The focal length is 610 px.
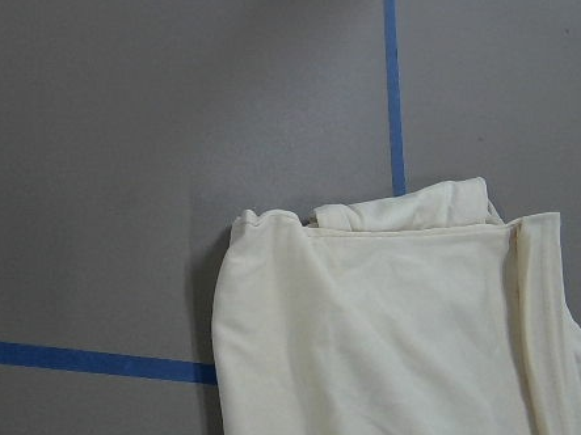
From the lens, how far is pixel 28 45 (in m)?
0.326

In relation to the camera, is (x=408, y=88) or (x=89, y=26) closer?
(x=89, y=26)

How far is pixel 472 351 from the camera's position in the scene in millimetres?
371

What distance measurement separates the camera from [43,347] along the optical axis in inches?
11.00

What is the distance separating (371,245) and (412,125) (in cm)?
11.2

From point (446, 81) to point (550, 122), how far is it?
9.8 centimetres

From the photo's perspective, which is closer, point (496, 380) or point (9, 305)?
point (9, 305)

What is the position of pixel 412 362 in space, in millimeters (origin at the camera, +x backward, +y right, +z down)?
(-348, 68, 81)

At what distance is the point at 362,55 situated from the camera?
1.415ft

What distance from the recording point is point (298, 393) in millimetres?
316

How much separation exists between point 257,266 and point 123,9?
175mm

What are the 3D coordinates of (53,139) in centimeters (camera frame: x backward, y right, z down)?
(-31.4, -12.5, -4.1)

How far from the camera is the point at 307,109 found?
0.394 metres

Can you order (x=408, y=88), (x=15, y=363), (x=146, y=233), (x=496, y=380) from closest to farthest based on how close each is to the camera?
(x=15, y=363) < (x=146, y=233) < (x=496, y=380) < (x=408, y=88)

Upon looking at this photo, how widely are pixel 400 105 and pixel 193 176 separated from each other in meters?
0.167

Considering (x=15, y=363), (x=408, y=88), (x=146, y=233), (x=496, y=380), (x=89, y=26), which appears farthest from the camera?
(x=408, y=88)

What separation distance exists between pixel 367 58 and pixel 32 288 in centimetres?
27.3

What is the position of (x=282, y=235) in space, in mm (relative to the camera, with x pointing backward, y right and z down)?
(-343, -5, 10)

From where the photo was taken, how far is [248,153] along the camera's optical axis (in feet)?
1.195

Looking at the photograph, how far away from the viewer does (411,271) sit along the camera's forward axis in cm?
37.0

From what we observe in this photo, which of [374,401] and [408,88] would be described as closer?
[374,401]

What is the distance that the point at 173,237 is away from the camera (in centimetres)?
32.7

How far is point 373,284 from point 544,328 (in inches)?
5.06
